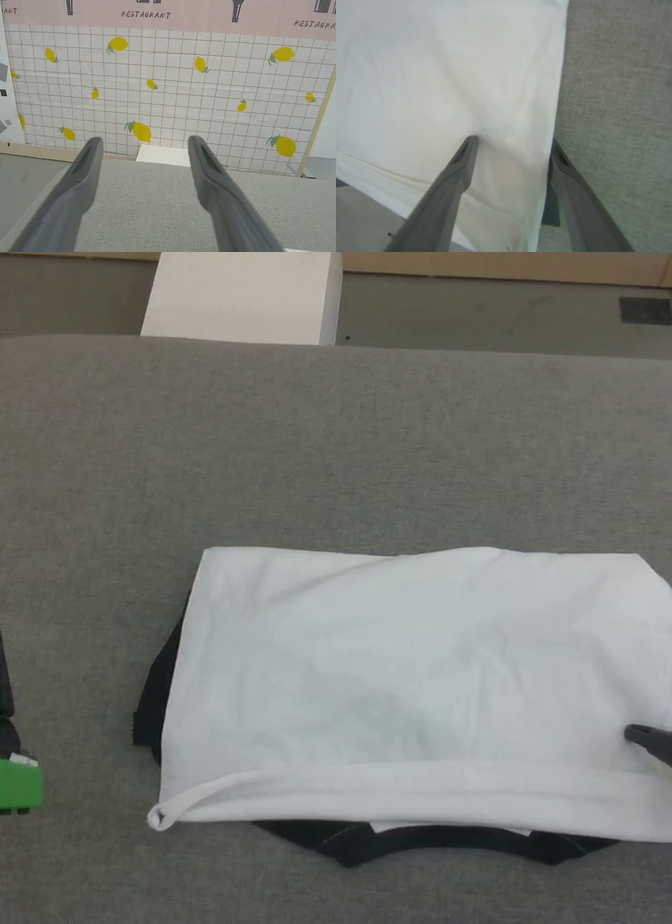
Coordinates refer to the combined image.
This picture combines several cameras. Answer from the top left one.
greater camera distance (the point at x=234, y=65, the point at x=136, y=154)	the point at x=136, y=154
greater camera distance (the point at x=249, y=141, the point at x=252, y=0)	the point at x=249, y=141
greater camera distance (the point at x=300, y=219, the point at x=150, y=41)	the point at x=150, y=41
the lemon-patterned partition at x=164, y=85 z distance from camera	0.907 m
